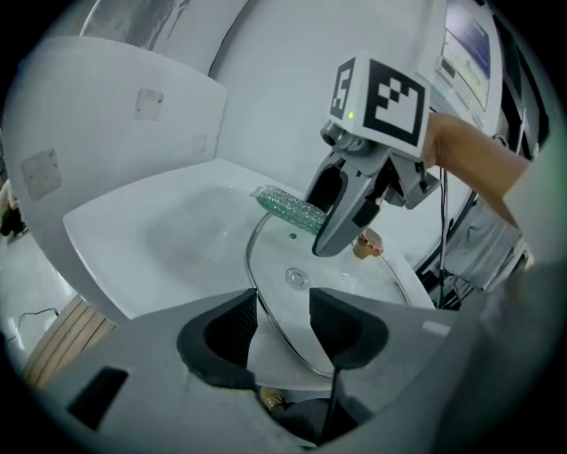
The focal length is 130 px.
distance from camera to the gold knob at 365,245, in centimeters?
14.7

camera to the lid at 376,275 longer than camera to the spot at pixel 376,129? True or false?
True

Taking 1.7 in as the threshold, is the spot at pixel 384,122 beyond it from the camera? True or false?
True

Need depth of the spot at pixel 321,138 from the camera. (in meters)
0.352

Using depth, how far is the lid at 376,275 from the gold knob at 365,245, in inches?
8.0

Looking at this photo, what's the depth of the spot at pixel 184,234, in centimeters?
17.1

